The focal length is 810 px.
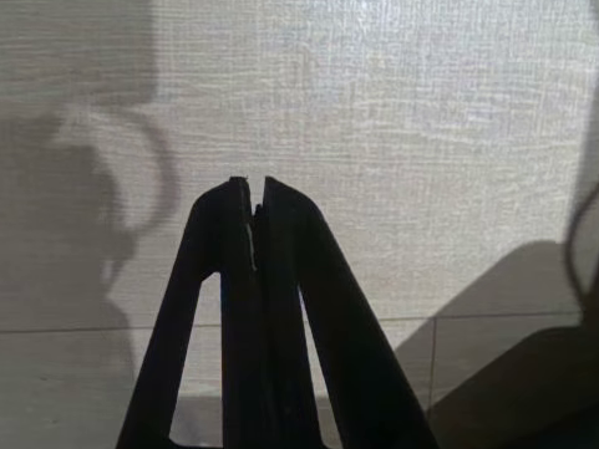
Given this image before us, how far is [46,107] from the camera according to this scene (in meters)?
0.432

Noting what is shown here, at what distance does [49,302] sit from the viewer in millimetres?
470

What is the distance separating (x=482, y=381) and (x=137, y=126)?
26.6 cm

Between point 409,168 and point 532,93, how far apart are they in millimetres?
76

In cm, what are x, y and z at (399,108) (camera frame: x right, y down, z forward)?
(5.3, -6.4, 45.8)

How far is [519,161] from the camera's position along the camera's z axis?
1.563ft

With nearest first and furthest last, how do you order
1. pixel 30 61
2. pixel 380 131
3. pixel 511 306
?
pixel 30 61, pixel 380 131, pixel 511 306

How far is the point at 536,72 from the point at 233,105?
0.164 meters

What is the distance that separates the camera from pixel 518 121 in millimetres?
468

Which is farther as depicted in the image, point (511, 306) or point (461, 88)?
point (511, 306)

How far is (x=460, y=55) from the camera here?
452mm

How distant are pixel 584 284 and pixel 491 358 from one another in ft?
0.230

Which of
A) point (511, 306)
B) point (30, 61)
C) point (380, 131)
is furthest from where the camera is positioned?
point (511, 306)

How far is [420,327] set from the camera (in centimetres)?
50.5

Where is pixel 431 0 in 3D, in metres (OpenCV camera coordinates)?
(0.068, -0.118, 0.440)

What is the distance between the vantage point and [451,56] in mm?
451

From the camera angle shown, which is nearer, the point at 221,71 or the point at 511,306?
the point at 221,71

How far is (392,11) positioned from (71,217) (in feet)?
0.687

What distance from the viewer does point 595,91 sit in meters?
0.468

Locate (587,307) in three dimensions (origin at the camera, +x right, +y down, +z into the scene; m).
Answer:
(0.171, 0.050, 0.514)

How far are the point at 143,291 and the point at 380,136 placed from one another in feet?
0.537

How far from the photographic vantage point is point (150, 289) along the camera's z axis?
475mm
